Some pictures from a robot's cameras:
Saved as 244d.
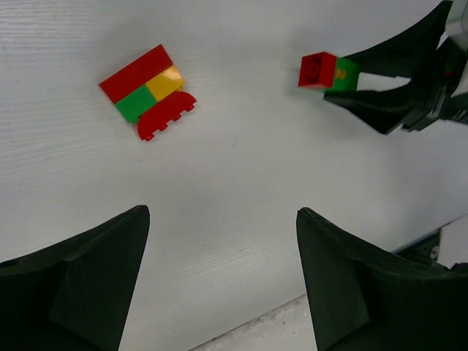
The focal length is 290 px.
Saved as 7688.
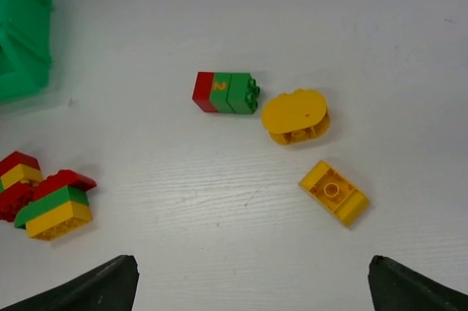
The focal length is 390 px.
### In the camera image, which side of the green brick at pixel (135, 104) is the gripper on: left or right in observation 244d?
right

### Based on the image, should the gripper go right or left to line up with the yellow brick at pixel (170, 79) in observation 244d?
left

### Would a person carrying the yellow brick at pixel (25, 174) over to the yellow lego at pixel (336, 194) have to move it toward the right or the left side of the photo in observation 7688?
right

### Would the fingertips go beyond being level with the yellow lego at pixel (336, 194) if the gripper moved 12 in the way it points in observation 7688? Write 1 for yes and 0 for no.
1

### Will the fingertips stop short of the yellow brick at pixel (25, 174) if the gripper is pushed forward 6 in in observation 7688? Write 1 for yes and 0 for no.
1

